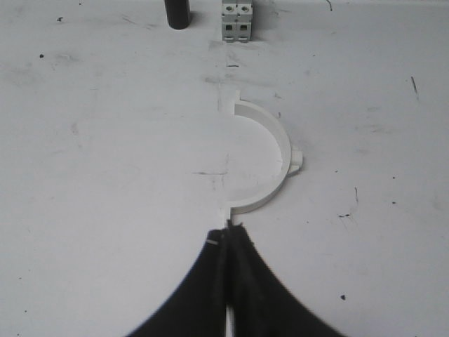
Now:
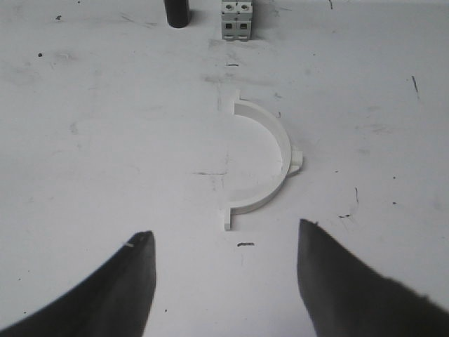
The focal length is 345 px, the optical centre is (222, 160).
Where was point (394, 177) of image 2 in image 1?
[394, 177]
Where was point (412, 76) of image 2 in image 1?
[412, 77]
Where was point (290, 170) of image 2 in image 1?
[290, 170]
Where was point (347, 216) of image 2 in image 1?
[347, 216]
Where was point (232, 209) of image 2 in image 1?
[232, 209]
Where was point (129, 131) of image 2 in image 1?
[130, 131]
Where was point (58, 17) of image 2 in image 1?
[59, 19]
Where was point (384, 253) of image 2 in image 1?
[383, 252]
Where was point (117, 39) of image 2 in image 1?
[118, 40]
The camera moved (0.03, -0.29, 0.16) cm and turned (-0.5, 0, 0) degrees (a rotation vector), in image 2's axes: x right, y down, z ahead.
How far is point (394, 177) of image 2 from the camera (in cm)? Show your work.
Match in image 1: (394, 177)
Lens distortion: small
Corrected for the turn = (394, 177) rotated by (0.5, 0, 0) degrees = (394, 174)
Disparity in y = 174 - 177 = -3 px, too small to triangulate
Depth by eye ≈ 34.7 cm
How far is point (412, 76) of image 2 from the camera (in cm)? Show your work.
Match in image 1: (412, 77)
Lens distortion: small
Corrected for the turn = (412, 77) rotated by (0.5, 0, 0) degrees = (412, 74)
Disparity in y = 74 - 76 = -2 px, too small to triangulate
Depth by eye ≈ 40.7 cm
